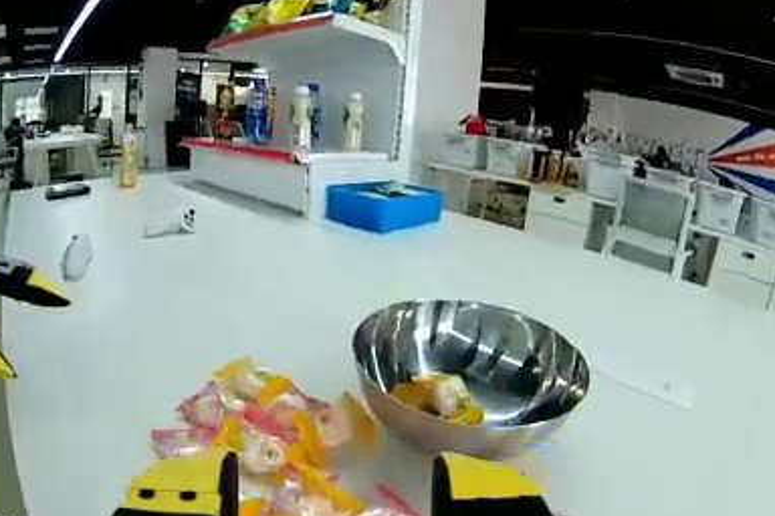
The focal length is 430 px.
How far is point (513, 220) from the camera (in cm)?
430.7
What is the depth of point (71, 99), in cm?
554.8
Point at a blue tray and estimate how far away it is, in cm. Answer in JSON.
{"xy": [354, 204], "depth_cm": 102.2}
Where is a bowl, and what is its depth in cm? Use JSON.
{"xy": [523, 371], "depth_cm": 34.7}
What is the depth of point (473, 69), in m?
3.269
